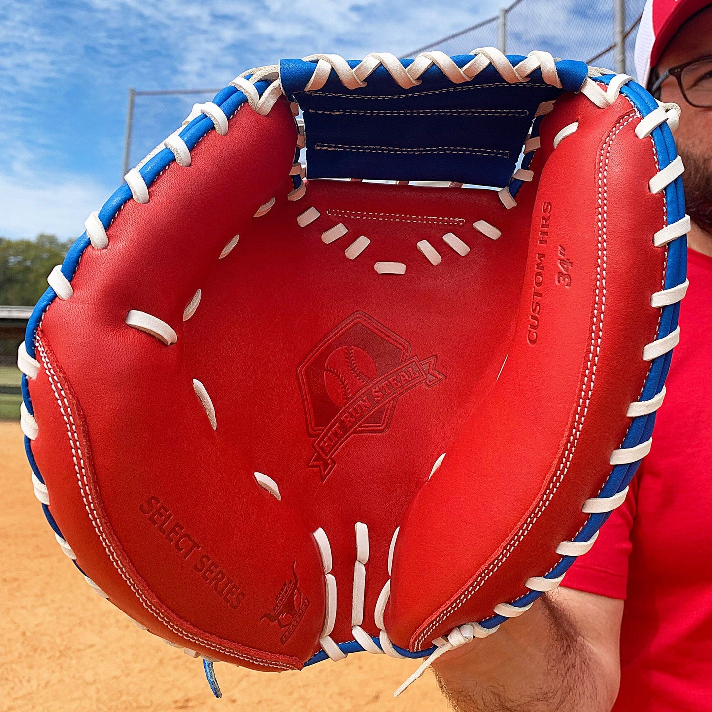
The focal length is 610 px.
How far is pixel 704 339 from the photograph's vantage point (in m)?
0.99

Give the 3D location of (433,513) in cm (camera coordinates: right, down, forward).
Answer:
(9, 18, 70)

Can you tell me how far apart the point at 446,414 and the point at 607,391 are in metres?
0.23

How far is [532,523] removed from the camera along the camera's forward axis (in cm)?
62

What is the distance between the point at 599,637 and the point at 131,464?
2.52 ft

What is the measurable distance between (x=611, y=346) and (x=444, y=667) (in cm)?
55

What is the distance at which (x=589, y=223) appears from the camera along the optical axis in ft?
2.02

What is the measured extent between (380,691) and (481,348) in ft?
7.77

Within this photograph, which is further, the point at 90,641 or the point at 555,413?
the point at 90,641

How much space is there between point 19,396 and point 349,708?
29.2ft

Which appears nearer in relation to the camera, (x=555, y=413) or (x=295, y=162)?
(x=555, y=413)

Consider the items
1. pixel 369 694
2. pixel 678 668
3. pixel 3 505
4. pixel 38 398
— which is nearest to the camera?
pixel 38 398

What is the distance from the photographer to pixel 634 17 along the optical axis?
383 centimetres

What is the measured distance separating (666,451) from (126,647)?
2.82m

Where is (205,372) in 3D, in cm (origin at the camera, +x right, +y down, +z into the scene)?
(-18, 2, 72)

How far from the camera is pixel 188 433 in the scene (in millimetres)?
611

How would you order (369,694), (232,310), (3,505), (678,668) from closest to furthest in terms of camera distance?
1. (232,310)
2. (678,668)
3. (369,694)
4. (3,505)

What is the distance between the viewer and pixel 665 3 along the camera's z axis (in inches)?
42.1

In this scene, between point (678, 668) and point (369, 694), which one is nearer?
point (678, 668)

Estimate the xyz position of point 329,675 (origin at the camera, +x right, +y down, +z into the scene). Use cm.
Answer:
(-12, 145, 279)

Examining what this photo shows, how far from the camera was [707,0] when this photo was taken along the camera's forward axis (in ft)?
3.36

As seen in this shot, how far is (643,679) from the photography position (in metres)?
0.97

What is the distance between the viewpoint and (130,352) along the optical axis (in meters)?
0.57
